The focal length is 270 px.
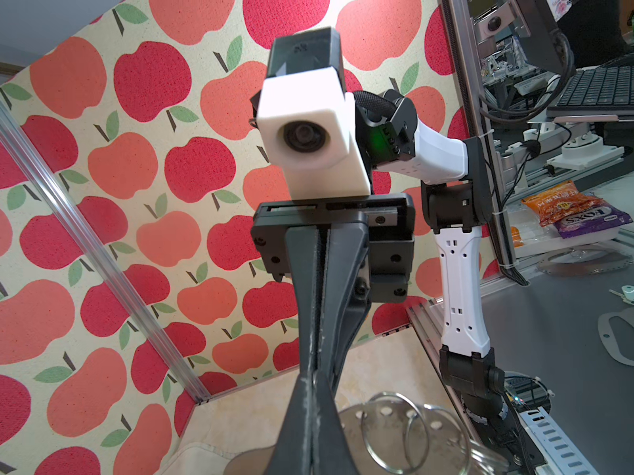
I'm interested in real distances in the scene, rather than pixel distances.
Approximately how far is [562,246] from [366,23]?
2.442 ft

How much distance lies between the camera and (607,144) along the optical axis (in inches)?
40.36

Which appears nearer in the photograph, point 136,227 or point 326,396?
point 326,396

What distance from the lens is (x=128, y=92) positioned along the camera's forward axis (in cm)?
60.3

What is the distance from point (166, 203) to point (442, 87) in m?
0.736

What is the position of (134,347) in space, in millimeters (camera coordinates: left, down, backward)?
(519, 293, -749)

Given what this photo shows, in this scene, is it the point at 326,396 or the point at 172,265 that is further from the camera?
the point at 172,265

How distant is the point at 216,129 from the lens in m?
0.631

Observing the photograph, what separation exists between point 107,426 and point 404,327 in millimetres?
780

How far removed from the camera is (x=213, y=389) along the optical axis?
0.904m

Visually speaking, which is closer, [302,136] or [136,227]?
[302,136]

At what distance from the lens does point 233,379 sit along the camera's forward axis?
889mm

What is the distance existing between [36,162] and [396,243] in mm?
897

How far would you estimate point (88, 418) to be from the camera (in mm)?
594

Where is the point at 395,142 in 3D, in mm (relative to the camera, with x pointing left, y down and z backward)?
(-79, -90, -269)

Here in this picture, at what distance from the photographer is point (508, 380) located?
1.732 ft

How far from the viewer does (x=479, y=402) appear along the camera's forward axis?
0.470m

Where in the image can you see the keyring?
(389, 423)
